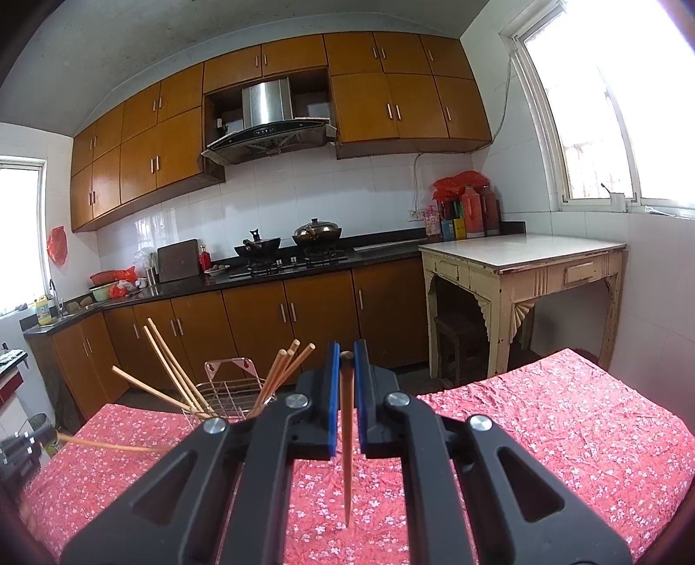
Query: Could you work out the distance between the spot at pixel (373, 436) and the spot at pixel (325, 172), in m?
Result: Going straight from the spot at pixel (373, 436) to the spot at pixel (325, 172) covers 1.94 metres.
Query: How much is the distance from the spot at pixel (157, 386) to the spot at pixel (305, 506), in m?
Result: The real-world distance between the spot at pixel (157, 386) and the spot at pixel (305, 506) is approximately 1.85 metres.
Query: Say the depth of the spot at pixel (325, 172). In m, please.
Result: Seen from the camera, the spot at pixel (325, 172) lies at a depth of 1.81 metres.
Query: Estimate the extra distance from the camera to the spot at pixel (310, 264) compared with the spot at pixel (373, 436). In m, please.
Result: The extra depth of the spot at pixel (310, 264) over the spot at pixel (373, 436) is 1.40 metres.
